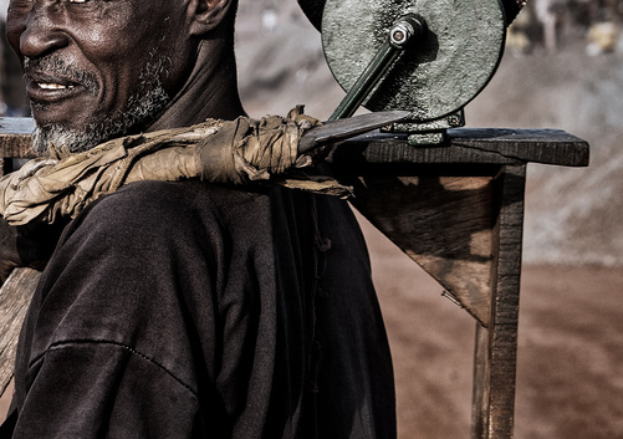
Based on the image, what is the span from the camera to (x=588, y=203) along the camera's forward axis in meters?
14.3

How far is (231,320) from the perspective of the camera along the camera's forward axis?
125 cm

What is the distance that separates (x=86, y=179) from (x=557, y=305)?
32.9ft

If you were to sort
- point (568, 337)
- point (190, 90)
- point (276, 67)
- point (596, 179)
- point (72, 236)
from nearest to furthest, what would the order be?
point (72, 236), point (190, 90), point (568, 337), point (596, 179), point (276, 67)

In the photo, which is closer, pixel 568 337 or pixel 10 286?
pixel 10 286

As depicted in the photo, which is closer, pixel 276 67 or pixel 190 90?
pixel 190 90

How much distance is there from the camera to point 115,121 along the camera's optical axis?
1.44 metres

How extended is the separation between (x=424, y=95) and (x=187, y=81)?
376mm

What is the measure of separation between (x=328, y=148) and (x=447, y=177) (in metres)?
0.36

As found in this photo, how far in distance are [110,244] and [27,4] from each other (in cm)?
45

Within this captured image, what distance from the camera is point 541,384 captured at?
8186 mm

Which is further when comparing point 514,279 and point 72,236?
point 514,279

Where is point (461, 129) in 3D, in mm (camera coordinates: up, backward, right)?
(142, -1735, 238)

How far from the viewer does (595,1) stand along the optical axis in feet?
105

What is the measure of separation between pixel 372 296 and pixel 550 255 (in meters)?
12.0

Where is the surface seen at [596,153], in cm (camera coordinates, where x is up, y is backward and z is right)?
(97, -1616, 417)

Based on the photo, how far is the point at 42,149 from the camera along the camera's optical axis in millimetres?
1504

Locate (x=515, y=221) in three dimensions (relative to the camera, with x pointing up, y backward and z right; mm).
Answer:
(-4, -1728, 321)

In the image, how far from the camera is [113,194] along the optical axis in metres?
1.26

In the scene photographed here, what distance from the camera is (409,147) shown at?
166 cm

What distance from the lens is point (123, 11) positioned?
140 cm

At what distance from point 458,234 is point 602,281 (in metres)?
10.9

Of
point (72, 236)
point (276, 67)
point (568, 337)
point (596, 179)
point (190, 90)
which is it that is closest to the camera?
point (72, 236)
